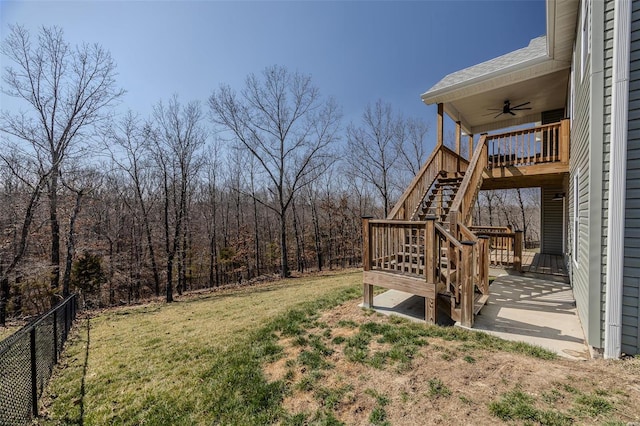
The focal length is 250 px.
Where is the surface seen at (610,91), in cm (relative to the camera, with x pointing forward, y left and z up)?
(289, -329, 138)

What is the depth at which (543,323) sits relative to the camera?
4.05 metres

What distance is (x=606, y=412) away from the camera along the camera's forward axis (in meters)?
2.05

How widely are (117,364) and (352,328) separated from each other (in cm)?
401

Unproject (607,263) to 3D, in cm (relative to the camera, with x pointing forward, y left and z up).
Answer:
(289, -326, -57)

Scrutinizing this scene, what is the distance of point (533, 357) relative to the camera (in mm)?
3072

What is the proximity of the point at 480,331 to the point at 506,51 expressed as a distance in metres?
9.73

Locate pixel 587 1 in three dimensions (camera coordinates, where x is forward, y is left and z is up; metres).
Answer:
(3.61, -3.79, 3.00)

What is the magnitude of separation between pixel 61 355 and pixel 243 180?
16790mm

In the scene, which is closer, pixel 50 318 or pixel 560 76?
pixel 50 318

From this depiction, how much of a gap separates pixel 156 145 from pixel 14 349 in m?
12.5

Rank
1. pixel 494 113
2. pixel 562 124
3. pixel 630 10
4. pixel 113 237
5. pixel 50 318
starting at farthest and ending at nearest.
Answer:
1. pixel 113 237
2. pixel 494 113
3. pixel 562 124
4. pixel 50 318
5. pixel 630 10

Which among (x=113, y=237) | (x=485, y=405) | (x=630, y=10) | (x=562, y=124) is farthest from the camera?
(x=113, y=237)

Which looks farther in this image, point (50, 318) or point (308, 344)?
point (50, 318)

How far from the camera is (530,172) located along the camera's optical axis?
21.4ft

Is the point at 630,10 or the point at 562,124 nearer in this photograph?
the point at 630,10

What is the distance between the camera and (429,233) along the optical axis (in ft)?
13.6

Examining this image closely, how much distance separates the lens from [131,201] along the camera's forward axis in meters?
18.9

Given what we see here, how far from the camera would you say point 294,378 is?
3.13 m

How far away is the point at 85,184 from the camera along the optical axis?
435 inches

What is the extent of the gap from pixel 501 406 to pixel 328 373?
177 cm

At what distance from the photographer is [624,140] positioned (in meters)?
2.77

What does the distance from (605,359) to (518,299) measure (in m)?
2.49
